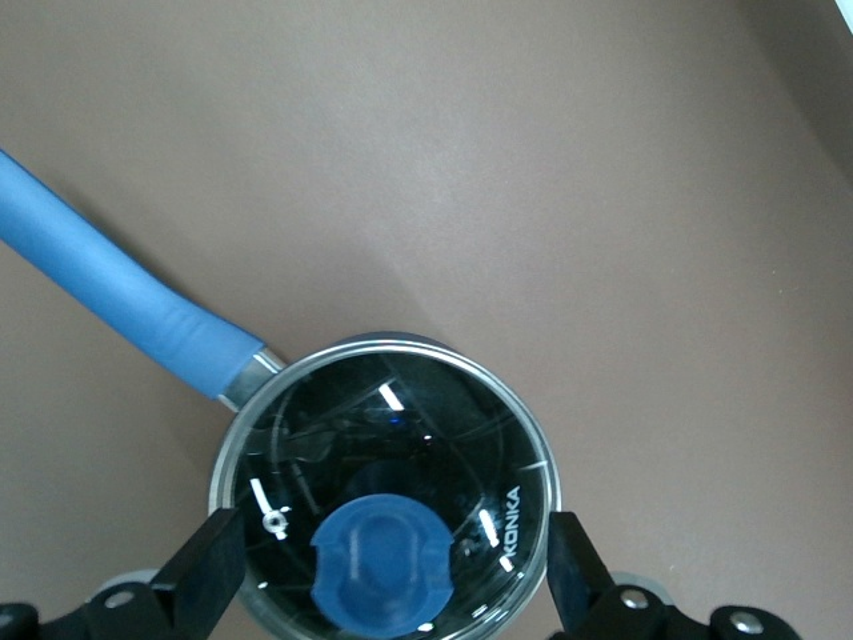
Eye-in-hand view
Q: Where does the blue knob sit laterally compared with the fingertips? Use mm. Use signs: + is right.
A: -9
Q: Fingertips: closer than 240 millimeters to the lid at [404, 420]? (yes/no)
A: Yes.
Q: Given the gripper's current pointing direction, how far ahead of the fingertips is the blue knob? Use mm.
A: 41
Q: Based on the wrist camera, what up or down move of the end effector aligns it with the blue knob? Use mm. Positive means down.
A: +46
